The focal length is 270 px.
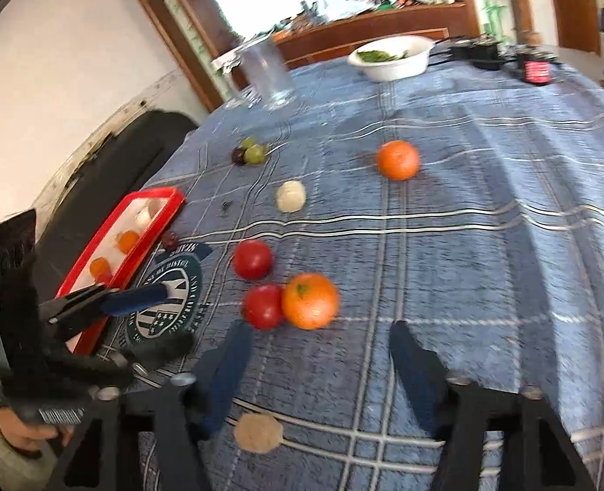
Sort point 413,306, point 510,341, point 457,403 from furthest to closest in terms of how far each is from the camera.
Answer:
1. point 413,306
2. point 510,341
3. point 457,403

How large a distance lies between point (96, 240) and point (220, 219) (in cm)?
31.0

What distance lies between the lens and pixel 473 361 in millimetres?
115

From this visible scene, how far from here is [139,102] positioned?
126.0cm

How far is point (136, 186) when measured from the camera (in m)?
1.073

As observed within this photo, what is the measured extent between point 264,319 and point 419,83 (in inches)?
14.25

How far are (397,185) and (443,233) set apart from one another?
0.067 m

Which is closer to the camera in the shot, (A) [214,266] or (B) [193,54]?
(A) [214,266]

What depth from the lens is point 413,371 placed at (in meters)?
0.080

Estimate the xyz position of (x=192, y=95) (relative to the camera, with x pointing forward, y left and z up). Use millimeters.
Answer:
(1573, 771, 1032)

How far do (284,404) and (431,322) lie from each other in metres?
0.101

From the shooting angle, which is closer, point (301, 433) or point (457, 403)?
point (457, 403)

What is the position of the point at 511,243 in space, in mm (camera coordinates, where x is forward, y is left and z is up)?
(143, -139, 2)

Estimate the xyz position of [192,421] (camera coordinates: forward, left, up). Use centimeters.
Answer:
(5.9, 3.1, -4.7)

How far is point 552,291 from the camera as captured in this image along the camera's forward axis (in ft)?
0.350

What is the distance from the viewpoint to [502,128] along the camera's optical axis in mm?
215

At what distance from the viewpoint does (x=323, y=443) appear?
120 mm

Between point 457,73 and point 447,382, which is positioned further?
point 457,73

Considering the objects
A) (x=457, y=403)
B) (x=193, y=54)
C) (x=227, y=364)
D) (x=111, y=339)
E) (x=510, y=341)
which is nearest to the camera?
(x=457, y=403)

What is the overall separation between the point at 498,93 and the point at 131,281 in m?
0.538

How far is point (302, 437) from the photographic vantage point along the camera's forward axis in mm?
127

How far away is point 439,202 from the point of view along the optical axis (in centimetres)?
19.2

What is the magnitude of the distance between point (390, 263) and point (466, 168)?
115 millimetres
